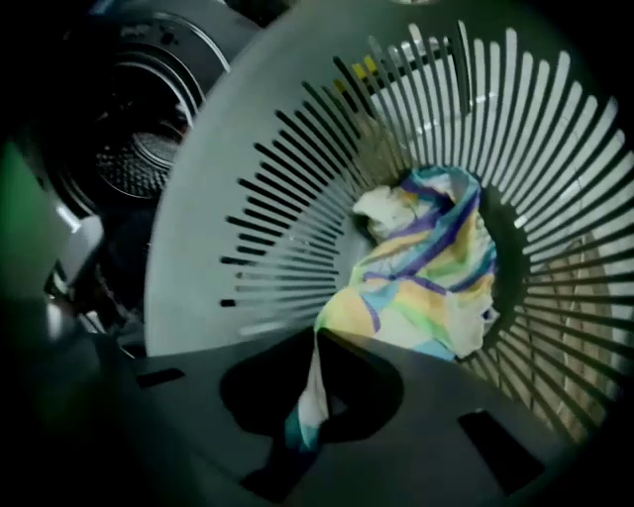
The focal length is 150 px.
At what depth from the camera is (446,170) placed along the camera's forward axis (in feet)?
0.54

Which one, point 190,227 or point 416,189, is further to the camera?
point 416,189

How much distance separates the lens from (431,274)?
19.0 cm

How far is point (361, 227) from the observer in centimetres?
28.2

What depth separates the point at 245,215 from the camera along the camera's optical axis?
0.15m

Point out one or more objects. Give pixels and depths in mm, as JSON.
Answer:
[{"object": "striped cloth", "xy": [426, 258], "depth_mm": 200}, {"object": "basket", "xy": [199, 239], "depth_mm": 116}]

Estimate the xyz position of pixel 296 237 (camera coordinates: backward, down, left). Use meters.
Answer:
(-0.203, -0.024, 0.031)

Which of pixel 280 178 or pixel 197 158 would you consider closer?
pixel 197 158

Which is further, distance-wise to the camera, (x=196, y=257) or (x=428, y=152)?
(x=428, y=152)

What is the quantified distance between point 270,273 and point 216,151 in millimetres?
142

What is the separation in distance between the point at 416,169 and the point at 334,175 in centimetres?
13.4

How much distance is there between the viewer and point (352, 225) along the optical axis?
0.28m

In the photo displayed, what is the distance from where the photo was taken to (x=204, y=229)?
0.12 m

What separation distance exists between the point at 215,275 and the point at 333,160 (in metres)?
0.20

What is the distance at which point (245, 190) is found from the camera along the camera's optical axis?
14.0 cm

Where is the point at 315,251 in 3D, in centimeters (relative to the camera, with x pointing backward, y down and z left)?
(-23.1, -0.6, 0.6)

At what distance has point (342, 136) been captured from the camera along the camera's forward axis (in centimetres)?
15.7

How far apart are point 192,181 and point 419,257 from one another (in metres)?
0.30
